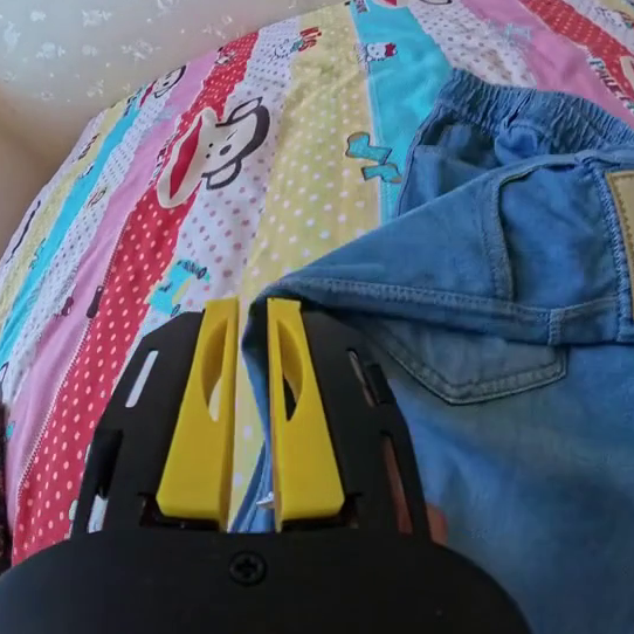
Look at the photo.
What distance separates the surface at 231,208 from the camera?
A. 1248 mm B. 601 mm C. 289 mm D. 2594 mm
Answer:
C
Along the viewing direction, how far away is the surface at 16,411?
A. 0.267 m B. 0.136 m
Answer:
A
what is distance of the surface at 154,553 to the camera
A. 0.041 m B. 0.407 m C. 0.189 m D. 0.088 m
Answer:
A
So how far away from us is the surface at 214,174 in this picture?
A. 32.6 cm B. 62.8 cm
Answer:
A
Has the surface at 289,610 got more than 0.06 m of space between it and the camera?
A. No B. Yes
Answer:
A
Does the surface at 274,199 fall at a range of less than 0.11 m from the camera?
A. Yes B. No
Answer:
B
